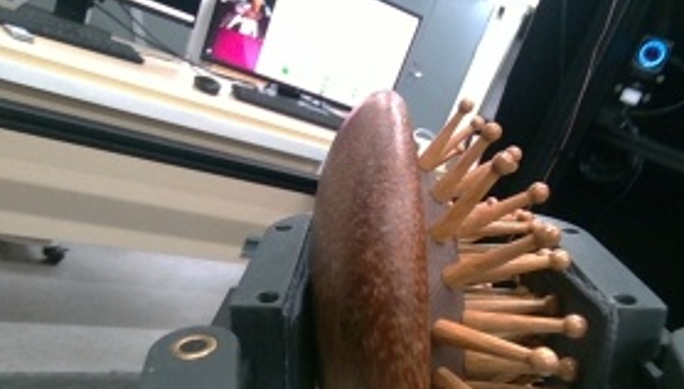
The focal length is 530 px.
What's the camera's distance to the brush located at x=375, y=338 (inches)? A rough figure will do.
About 3 in
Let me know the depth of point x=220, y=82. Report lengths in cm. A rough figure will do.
About 155 cm
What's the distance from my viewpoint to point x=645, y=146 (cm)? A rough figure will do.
About 123 cm
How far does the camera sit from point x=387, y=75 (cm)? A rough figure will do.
About 178 cm
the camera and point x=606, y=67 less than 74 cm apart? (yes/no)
No
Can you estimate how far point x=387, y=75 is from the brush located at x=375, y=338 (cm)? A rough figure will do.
About 176 cm
